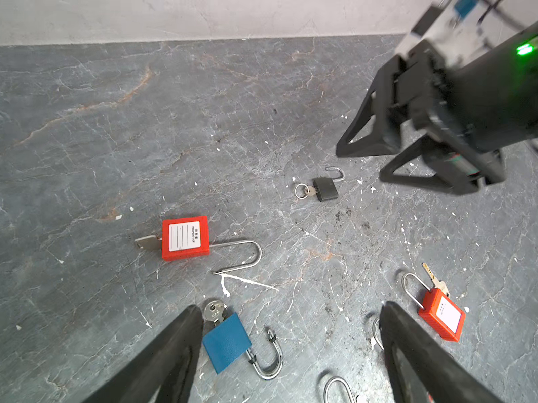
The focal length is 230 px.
(1) Determine whether the key at pixel [215, 311] lies to the right or left of the gripper in image coordinates.
Solution: left
(2) To line the gripper up with the red padlock at pixel [185, 237] along the image's horizontal axis, should it move left or right?
Solution: left
(3) Hey, how would you shift the blue padlock at pixel [226, 343] so it ends up where the key at pixel [215, 311] is? Use the camera's left/right, up/down and forward/back.
Solution: left: 16 millimetres; up: 22 millimetres; forward: 14 millimetres
(4) In the displayed image, does the red padlock at pixel [185, 237] lie down or up relative to the blue padlock at pixel [226, 343]?
Solution: up
